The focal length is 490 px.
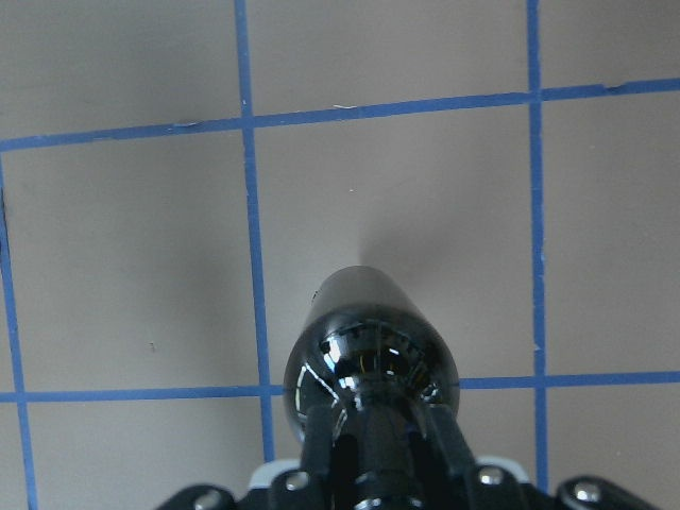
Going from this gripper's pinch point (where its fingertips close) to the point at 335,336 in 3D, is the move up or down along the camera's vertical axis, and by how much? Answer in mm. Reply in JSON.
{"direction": "up", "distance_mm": 28}

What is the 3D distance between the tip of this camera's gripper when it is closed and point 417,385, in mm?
22

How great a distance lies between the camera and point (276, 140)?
42.5 cm

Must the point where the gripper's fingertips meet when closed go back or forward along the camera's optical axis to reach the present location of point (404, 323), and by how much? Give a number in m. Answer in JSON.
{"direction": "forward", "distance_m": 0.027}

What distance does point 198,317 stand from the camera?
17.51 inches

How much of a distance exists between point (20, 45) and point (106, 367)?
0.997 ft

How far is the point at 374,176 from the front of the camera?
1.375ft

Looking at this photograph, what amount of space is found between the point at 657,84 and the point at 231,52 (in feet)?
1.153

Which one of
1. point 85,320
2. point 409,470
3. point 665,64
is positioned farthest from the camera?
point 85,320

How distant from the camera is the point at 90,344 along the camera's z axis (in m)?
0.458

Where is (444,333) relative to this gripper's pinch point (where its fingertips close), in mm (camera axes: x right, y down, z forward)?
(74, 10, 265)

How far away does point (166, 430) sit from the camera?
457 mm

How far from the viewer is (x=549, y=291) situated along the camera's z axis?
41.2 centimetres

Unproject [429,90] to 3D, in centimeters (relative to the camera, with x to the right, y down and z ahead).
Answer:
(6.9, -13.4, 40.9)

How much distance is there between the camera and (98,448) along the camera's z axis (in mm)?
466

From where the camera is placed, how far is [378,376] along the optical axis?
0.168m

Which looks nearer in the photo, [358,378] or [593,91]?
[358,378]

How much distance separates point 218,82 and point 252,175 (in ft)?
0.281

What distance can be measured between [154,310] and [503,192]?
1.067ft

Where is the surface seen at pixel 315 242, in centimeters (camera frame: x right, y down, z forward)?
(-2.7, -0.8, 42.9)

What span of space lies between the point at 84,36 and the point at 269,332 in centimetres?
31.0

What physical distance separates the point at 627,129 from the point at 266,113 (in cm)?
29.9

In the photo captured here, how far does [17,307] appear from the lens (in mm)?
462

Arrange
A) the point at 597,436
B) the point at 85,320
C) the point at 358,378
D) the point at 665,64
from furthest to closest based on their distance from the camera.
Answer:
the point at 85,320, the point at 597,436, the point at 665,64, the point at 358,378

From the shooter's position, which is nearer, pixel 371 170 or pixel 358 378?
pixel 358 378

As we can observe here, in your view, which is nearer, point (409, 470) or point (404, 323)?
point (409, 470)

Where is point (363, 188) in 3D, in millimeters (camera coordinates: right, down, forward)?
(15, -54, 421)
